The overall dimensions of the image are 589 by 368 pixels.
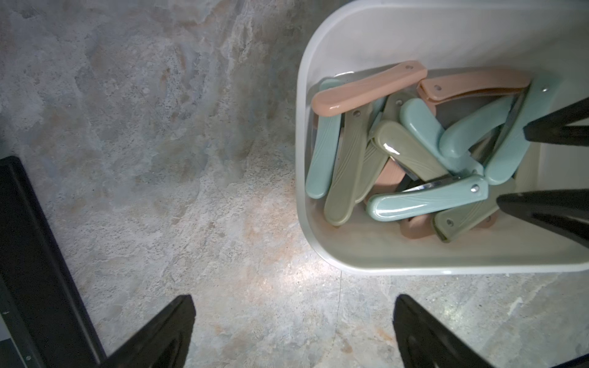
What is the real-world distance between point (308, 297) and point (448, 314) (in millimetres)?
151

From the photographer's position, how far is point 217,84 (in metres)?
0.185

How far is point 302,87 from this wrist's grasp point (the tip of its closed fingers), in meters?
0.113

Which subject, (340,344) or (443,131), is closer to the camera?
(443,131)

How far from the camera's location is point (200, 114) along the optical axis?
188 mm

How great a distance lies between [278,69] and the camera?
18.6cm

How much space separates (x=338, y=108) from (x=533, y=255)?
0.595ft

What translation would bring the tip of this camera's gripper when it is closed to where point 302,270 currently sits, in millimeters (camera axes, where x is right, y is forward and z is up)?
(12, 112, -28)

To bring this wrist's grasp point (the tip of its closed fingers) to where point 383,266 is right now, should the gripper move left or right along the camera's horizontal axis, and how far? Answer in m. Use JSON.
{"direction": "right", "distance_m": 0.065}

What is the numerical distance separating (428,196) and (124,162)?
27.1 cm

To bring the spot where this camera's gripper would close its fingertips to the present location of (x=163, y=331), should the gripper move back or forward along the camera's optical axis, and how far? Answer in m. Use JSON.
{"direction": "back", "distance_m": 0.021}

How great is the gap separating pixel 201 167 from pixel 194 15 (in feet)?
0.403

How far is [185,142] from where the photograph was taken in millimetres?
190

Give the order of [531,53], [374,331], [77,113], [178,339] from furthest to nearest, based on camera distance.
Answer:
[374,331] > [77,113] > [531,53] > [178,339]

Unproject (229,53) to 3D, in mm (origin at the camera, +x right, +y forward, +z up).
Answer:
(-54, 183, 111)

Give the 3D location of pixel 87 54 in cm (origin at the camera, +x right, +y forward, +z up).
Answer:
(-17.6, 17.9, 10.9)

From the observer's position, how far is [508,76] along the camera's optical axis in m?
0.172

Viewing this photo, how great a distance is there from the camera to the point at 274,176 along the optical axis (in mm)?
196

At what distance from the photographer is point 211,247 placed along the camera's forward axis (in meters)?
0.202

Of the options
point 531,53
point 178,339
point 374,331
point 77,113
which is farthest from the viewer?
point 374,331

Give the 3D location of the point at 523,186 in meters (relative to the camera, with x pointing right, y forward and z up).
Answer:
(0.216, 0.190, 0.001)

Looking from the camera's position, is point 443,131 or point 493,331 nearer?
point 443,131

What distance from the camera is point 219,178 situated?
19.5cm

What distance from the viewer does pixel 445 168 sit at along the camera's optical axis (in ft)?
0.572

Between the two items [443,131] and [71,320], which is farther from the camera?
[71,320]

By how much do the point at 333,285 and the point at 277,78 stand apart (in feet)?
0.640

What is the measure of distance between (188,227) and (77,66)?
6.40 inches
